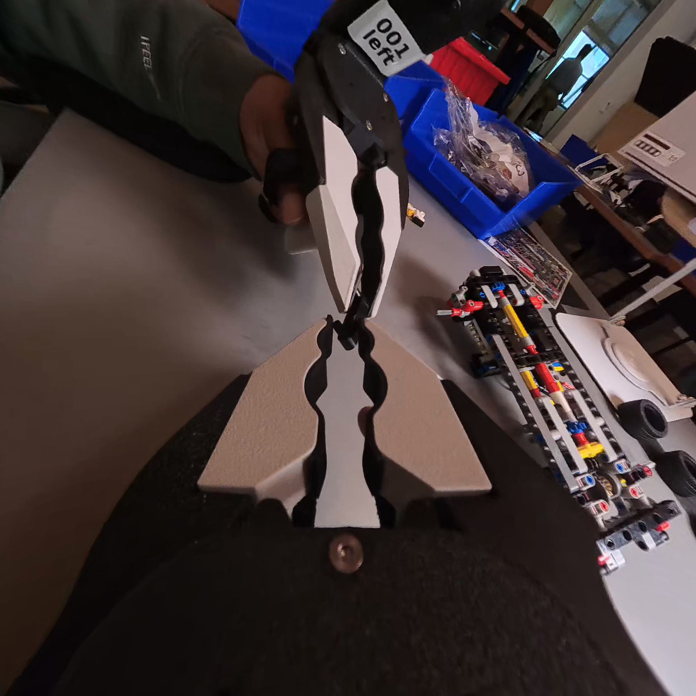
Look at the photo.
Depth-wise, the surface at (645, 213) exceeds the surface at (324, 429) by 149.9 cm.
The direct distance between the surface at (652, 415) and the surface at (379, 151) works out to 40.8 cm.
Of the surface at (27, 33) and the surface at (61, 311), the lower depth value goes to the surface at (61, 311).
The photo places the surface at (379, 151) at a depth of 18.6 cm.
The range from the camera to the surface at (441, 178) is 43.9 cm.
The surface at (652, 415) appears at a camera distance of 33.0 cm.
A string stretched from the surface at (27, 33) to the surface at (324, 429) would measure 35.3 cm.
